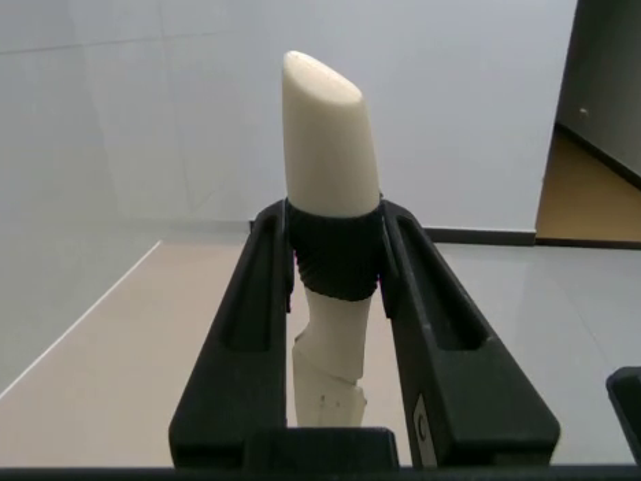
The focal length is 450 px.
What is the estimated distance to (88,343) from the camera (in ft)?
2.39

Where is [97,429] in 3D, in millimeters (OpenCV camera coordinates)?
(-279, 237, 544)

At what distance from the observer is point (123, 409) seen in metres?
0.58

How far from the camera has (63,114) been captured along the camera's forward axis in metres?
0.72

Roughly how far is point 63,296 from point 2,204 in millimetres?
193

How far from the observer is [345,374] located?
14.0 centimetres

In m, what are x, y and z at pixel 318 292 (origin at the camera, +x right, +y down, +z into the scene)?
(-0.001, 0.014, 0.117)

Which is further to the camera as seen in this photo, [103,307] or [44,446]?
[103,307]

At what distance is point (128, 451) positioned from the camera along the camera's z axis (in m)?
0.51

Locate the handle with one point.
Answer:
(326,130)

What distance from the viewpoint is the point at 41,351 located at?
2.185 feet

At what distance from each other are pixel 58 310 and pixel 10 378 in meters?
0.13

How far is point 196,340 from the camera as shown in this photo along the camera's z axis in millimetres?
719

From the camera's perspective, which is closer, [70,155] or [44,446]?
[44,446]

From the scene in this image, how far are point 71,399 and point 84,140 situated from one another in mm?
438

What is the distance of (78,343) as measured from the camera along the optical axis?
0.73 meters

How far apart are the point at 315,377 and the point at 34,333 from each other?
0.67 m
